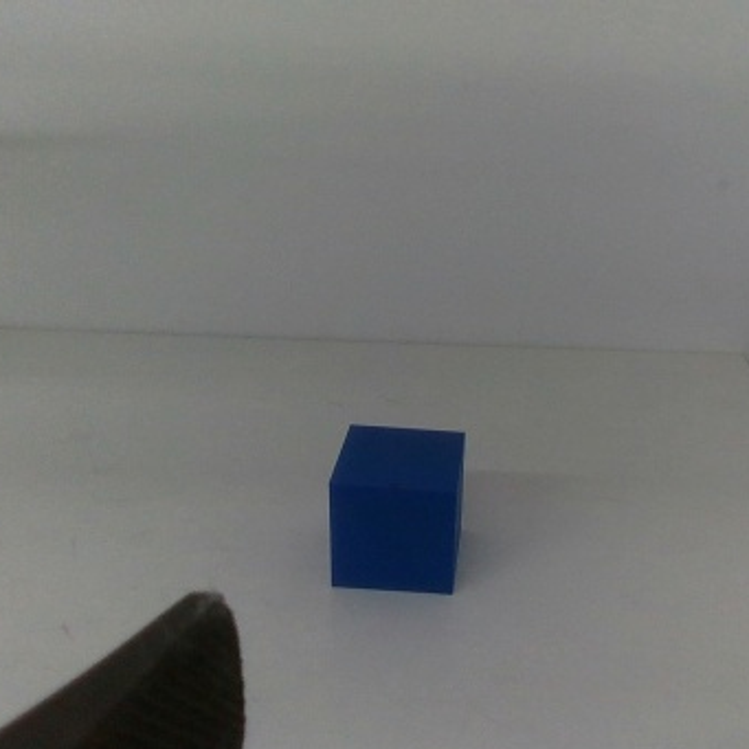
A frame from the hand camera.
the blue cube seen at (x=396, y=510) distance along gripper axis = 10 in
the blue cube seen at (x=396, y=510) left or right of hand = Left
